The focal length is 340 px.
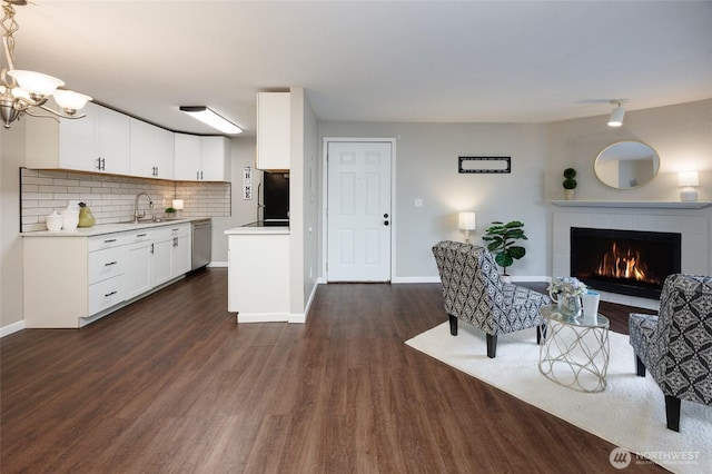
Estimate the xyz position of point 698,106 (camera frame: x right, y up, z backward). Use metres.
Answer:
(3.77, 1.44, -3.76)

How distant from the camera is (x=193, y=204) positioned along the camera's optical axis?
6191 millimetres

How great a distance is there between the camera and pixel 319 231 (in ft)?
16.5

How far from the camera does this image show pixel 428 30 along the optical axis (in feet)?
7.64

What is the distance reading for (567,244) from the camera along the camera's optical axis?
15.7 feet

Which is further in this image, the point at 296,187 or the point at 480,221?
the point at 480,221

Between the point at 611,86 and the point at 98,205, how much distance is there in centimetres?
602

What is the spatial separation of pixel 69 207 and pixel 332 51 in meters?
3.20

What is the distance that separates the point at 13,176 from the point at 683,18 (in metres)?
5.47

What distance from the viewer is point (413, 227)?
5.14 metres

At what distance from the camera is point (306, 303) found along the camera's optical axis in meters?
3.78

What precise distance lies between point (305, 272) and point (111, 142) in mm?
2942

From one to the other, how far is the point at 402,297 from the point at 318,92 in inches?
104

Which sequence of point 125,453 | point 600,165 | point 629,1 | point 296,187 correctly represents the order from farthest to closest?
point 600,165 → point 296,187 → point 629,1 → point 125,453

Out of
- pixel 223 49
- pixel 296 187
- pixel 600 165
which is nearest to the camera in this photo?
pixel 223 49

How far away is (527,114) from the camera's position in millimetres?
4500

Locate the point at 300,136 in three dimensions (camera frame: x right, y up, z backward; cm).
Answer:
(-55, 101, -344)

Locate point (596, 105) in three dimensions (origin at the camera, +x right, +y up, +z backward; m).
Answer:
(2.86, 1.57, -4.06)

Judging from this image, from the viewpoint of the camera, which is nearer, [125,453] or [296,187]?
[125,453]

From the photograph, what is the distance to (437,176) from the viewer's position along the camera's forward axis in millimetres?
5121

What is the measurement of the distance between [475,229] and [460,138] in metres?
1.38

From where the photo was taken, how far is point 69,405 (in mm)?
2047

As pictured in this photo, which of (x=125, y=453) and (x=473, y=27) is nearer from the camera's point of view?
(x=125, y=453)
